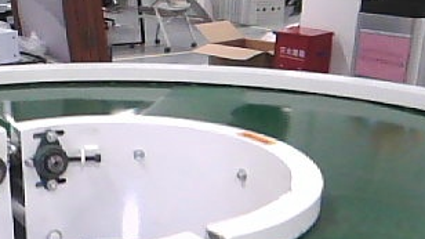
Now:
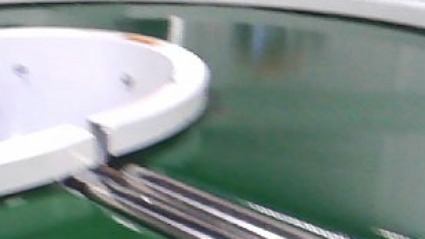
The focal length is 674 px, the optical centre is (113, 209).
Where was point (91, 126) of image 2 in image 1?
[209, 235]
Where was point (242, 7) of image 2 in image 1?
[359, 101]
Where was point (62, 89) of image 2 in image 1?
[176, 175]
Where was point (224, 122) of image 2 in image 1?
[336, 234]
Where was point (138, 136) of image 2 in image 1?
out of view
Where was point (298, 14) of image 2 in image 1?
[417, 114]
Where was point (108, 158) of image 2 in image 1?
out of view
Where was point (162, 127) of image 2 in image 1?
out of view
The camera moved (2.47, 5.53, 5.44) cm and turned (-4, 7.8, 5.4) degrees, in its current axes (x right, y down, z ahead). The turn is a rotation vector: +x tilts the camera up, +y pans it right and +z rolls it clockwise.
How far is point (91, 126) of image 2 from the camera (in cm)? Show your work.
Match in image 1: (209, 235)
Lens distortion: small
Without the rotation = (209, 235) rotated by (4, -7.8, -5.4) degrees = (116, 183)
Disparity in y = 183 − 126 = 57 px
Pixels from centre = 183 − 209 = -26 px
Depth = (focal length × move down − pixels from centre × move ahead) / disparity = (674 × 5.53 − (-26) × 5.44) / 57 = (3727.22 − (-141.44)) / 57 = 3868.66 / 57 = 67.9 cm
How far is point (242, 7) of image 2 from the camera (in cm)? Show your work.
Match in image 1: (359, 101)
Lens distortion: small
Without the rotation = (359, 101) rotated by (4, -7.8, -5.4) degrees = (249, 39)
Disparity in y = 39 − 7 = 32 px
Pixels from centre = 39 − 209 = -170 px
Depth = (focal length × move down − pixels from centre × move ahead) / disparity = (674 × 5.53 − (-170) × 5.44) / 32 = (3727.22 − (-924.8)) / 32 = 4652.02 / 32 = 145.4 cm
